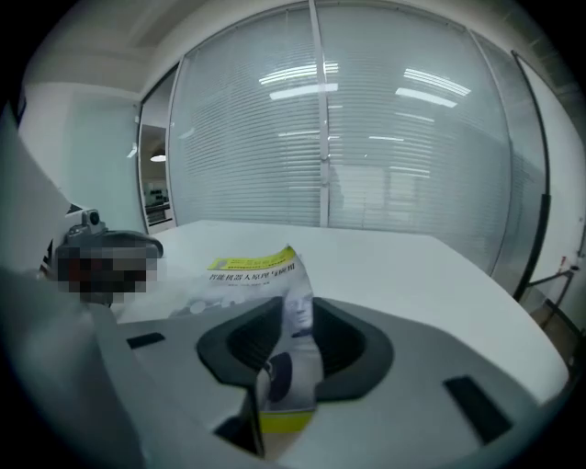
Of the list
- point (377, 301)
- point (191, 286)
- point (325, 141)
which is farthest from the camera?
point (325, 141)

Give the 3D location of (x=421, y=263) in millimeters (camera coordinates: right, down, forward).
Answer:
(303, 71, 255)

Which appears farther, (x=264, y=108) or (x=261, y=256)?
(x=264, y=108)

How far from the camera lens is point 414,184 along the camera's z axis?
0.422 metres

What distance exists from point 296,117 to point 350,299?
663 mm

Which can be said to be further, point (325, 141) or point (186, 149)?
point (186, 149)

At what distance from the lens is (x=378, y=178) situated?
18.24 inches

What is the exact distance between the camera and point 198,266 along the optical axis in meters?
0.272

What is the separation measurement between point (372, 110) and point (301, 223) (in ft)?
1.846

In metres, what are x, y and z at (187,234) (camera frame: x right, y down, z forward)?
(-0.433, 0.004, 0.495)

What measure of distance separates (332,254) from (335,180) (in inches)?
13.00

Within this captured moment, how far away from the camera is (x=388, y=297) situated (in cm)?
17.8

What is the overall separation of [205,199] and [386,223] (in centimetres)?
95.5

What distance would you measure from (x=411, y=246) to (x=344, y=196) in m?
0.305

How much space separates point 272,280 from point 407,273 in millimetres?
264

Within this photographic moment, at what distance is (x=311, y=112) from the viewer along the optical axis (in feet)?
1.495

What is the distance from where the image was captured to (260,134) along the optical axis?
54.6 centimetres

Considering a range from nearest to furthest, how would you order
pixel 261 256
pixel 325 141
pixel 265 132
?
pixel 261 256 → pixel 325 141 → pixel 265 132

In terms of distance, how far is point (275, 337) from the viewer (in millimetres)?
90

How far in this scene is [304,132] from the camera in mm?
492

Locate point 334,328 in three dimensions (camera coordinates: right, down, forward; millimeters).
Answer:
(26, 59, 75)

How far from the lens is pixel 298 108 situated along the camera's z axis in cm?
46.1

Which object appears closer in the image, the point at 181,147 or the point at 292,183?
the point at 292,183
